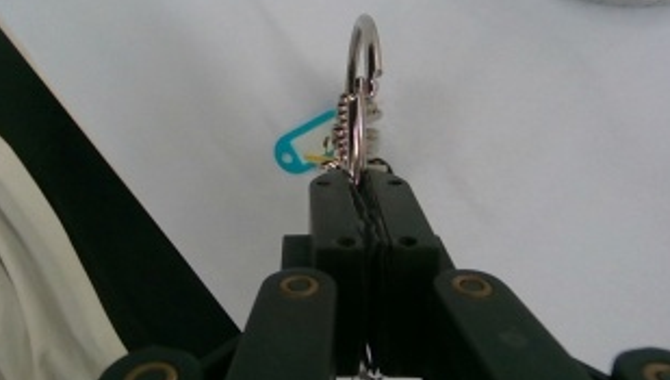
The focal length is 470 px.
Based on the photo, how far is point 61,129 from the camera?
11.92 inches

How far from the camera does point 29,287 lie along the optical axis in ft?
1.048

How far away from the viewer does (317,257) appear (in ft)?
0.267

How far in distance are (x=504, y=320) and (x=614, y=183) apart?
0.210 metres

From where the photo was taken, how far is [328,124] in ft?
0.804

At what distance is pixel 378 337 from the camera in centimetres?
8.7

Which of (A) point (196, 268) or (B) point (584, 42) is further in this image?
(A) point (196, 268)

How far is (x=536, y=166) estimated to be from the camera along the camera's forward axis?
24.0cm

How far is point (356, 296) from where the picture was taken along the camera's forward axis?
0.271 ft

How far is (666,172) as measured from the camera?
235 millimetres

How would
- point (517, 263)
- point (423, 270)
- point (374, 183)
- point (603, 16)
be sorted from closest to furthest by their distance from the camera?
point (423, 270) < point (374, 183) < point (603, 16) < point (517, 263)

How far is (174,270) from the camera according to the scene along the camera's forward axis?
326 mm

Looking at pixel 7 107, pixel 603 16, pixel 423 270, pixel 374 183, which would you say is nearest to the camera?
pixel 423 270

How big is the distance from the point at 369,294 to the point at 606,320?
0.724 ft

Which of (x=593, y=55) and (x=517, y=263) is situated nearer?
(x=593, y=55)

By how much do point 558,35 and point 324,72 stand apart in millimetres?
113

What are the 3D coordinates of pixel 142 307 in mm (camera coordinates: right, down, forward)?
(-142, 86, 341)

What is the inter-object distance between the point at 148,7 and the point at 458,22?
0.159 m

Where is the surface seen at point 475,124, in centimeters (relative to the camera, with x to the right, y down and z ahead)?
(7.0, -3.3, 23.8)

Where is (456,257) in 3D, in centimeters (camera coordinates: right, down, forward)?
(6.4, 3.6, 25.4)

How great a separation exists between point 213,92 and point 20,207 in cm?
19.1

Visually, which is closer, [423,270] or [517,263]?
[423,270]

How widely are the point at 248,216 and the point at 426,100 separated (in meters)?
0.113
